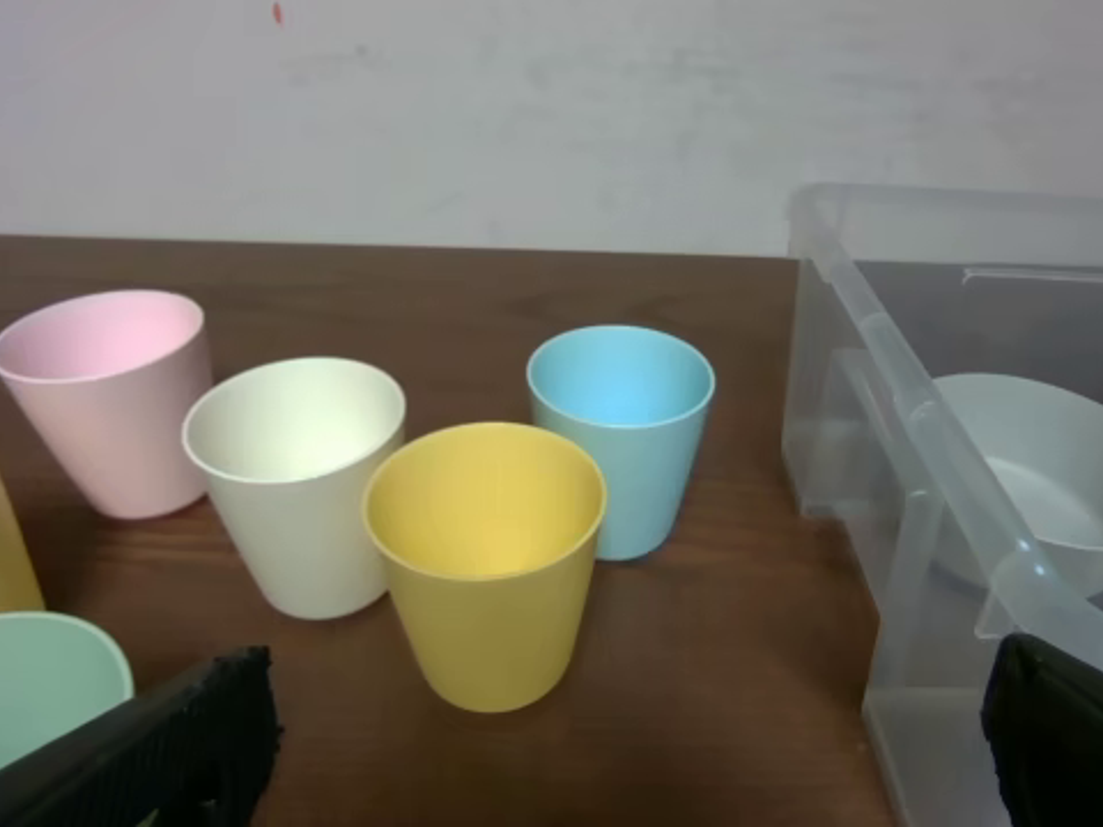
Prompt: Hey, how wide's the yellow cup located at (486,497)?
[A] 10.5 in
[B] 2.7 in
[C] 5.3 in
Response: B

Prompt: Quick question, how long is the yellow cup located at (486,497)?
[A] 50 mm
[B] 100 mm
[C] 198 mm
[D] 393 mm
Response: B

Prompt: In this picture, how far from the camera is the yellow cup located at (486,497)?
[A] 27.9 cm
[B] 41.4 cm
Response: A

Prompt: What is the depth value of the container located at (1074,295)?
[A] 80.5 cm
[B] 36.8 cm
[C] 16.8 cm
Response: B

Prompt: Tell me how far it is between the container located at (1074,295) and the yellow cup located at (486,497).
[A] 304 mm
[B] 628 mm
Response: A

